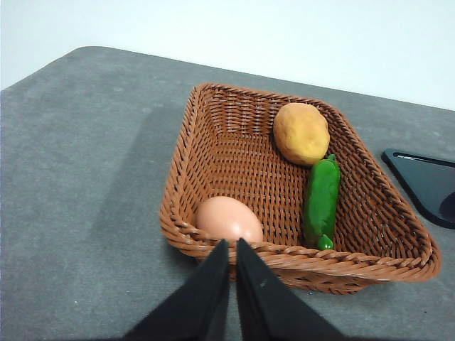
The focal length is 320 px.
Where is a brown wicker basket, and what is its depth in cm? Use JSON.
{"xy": [214, 142], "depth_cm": 40.3}
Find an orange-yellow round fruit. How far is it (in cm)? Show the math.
Location: (302, 132)
Endpoints: (274, 134), (329, 134)
Apparent size = 329 − 274 = 55 px
True size ≈ 6.6 cm
Distance from the camera = focal length × true size / apparent size = 320 × 6.6 / 55 = 38.4 cm
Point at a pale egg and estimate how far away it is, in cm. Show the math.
Location: (227, 219)
Endpoints: (196, 216), (258, 221)
Apparent size = √((258 − 196)² + (221 − 216)²) = 62 px
True size ≈ 4.8 cm
Distance from the camera = focal length × true size / apparent size = 320 × 4.8 / 62 = 24.8 cm
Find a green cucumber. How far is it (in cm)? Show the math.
Location: (321, 201)
Endpoints: (305, 199), (337, 203)
Apparent size = √((337 − 305)² + (203 − 199)²) = 32 px
True size ≈ 2.9 cm
Distance from the camera = focal length × true size / apparent size = 320 × 2.9 / 32 = 29.0 cm
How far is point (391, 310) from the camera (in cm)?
25.5
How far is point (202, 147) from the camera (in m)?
0.333
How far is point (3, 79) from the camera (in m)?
0.706
